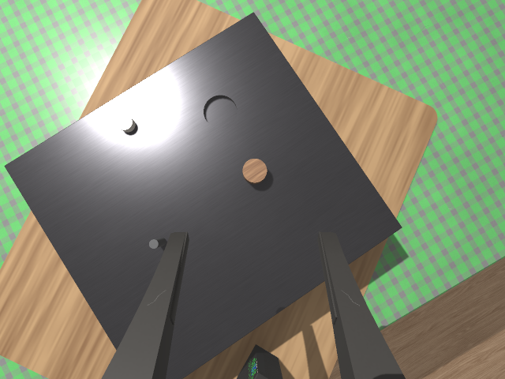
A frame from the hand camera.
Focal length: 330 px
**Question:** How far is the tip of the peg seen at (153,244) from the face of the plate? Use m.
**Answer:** 0.021

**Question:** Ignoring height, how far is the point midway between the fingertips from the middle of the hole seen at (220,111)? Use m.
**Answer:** 0.088

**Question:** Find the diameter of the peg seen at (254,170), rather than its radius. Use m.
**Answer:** 0.017

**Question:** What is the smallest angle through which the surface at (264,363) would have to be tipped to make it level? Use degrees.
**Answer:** 90

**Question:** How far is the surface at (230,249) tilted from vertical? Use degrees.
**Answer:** 90

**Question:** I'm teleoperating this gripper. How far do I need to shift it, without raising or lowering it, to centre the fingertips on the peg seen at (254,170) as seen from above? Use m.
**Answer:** 0.040

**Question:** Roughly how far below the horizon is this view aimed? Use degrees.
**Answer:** 85

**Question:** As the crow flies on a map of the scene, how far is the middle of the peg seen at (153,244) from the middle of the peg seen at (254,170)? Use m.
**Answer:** 0.082

